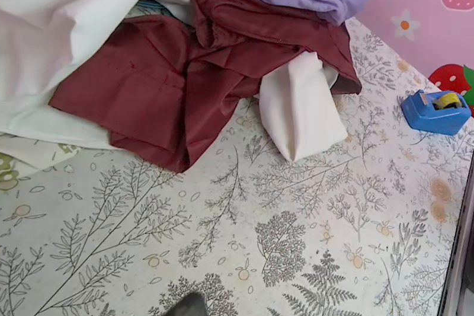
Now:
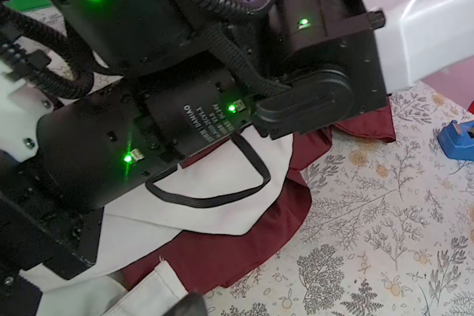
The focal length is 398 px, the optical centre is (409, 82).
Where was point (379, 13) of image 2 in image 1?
moved
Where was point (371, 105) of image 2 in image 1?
moved
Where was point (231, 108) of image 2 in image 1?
moved
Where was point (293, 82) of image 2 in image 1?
moved
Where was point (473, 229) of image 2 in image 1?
[432, 202]
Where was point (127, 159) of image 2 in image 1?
moved
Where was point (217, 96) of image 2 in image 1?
moved
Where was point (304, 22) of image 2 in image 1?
moved
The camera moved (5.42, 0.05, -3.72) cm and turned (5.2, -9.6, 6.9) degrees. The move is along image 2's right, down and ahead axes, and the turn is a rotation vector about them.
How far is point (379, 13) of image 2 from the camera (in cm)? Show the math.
In image 1: it moved, so can't triangulate
Depth ≈ 20.8 cm
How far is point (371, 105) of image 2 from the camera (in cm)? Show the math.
In image 1: it moved, so can't triangulate
Depth ≈ 22.2 cm
